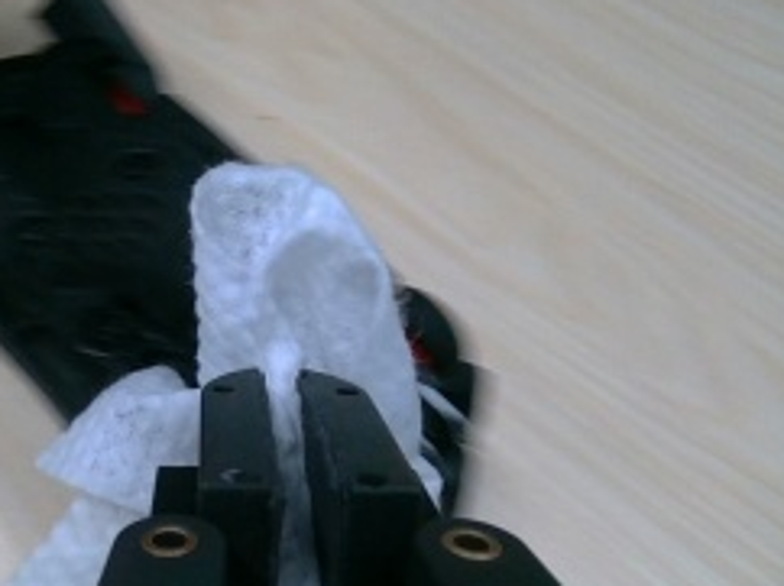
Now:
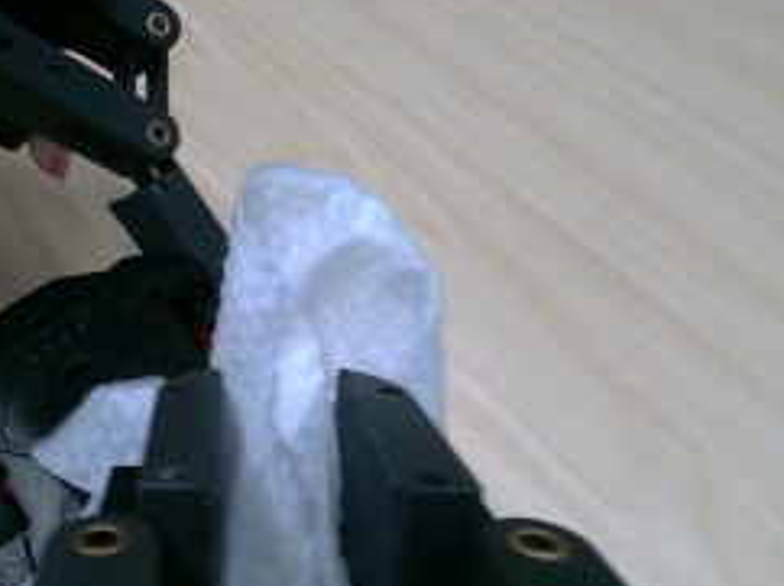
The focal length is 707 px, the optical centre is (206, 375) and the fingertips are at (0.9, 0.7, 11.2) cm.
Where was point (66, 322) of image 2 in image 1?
[1, 89]
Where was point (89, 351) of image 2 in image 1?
[23, 106]
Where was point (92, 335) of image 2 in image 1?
[25, 96]
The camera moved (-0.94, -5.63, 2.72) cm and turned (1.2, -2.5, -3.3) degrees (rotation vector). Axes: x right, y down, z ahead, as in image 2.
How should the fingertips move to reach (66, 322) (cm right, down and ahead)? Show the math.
In image 1: (1, 89)
Lens distortion: small
With the camera's turn undone = (1, 89) rotated by (-1.2, 2.5, 3.3) degrees = (52, 99)
Disparity in y = 99 − 322 = -223 px
Pixels from centre = 99 − 375 = -276 px
Depth = (focal length × move down − pixels from centre × move ahead) / disparity = (707 × (-5.63) − (-276) × 2.72) / (-223) = (-3980.41 − (-750.72)) / (-223) = -3229.69 / (-223) = 14.5 cm
Right of the camera = (x − centre x) × depth / focal length = (66 − 206) × 14.5 / 707 = -2.9 cm
Down from the camera = (y − centre y) × depth / focal length = (322 − 375) × 14.5 / 707 = -1.1 cm
Offset = (right, down, depth) − fingertips = (-2.9, -1.1, 14.5) − (0.9, 0.7, 11.2) = (-3.8, -1.8, 3.3) cm
Between the fingers? no
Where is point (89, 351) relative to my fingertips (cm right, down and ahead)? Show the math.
In image 1: (23, 106)
Lens distortion: small
With the camera's turn undone = (23, 106) rotated by (-1.2, 2.5, 3.3) degrees = (72, 116)
Disparity in y = 116 − 351 = -235 px
Pixels from centre = 116 − 375 = -259 px
Depth = (focal length × move down − pixels from centre × move ahead) / disparity = (707 × (-5.63) − (-259) × 2.72) / (-235) = (-3980.41 − (-704.48)) / (-235) = -3275.93 / (-235) = 13.9 cm
Right of the camera = (x − centre x) × depth / focal length = (89 − 206) × 13.9 / 707 = -2.3 cm
Down from the camera = (y − centre y) × depth / focal length = (351 − 375) × 13.9 / 707 = -0.5 cm
Offset = (right, down, depth) − fingertips = (-2.3, -0.5, 13.9) − (0.9, 0.7, 11.2) = (-3.2, -1.2, 2.7) cm
Between the fingers? no
